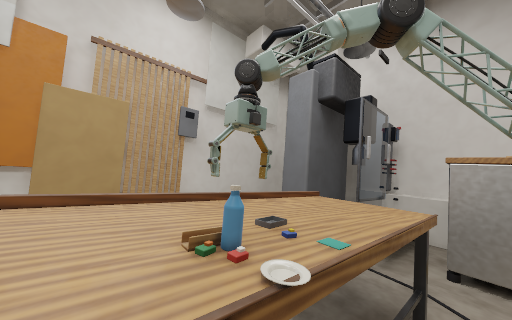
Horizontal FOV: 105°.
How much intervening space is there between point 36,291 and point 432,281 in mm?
3308

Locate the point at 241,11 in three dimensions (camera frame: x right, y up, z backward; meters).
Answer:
(-0.385, 3.942, -5.259)

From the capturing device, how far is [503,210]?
2.043 meters

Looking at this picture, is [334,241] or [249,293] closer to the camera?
[249,293]

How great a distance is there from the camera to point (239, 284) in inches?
17.16

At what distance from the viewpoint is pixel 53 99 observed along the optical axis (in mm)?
3306

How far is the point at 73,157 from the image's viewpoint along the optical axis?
11.377ft

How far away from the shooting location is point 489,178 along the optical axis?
2135 millimetres

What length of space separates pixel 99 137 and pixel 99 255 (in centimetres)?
410.3

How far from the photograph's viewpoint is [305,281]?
43.8 cm

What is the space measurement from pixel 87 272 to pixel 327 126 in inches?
172.77

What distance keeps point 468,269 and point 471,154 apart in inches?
98.57

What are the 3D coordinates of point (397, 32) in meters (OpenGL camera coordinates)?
(0.415, 0.374, -0.582)

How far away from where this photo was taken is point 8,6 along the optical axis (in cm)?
298.8

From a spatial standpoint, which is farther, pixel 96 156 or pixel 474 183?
pixel 96 156

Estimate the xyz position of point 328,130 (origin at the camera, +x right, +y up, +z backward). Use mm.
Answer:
(1571, 639, -4293)

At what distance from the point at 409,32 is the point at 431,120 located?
4.761 m

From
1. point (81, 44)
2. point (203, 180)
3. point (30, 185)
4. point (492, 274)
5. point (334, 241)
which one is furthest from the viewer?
point (203, 180)

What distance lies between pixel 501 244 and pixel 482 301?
606mm

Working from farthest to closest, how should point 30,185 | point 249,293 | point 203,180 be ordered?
point 203,180, point 30,185, point 249,293

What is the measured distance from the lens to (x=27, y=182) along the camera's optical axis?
10.541 ft

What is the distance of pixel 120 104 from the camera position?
12.797 ft

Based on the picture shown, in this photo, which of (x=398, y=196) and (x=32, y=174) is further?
(x=398, y=196)
